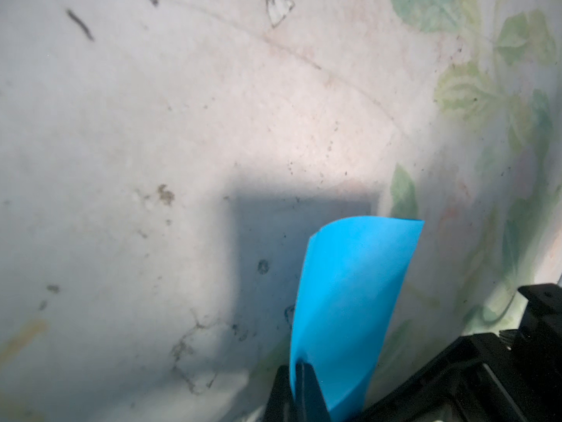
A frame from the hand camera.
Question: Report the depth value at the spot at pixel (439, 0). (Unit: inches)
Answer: 4.1 in

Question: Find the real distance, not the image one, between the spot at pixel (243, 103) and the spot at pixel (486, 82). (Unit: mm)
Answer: 131 mm

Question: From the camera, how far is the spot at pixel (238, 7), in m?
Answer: 0.070 m

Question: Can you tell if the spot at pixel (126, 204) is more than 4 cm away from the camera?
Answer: yes

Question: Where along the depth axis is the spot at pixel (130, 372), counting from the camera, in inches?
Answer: 2.7 in

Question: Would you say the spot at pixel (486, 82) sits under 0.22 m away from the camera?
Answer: yes

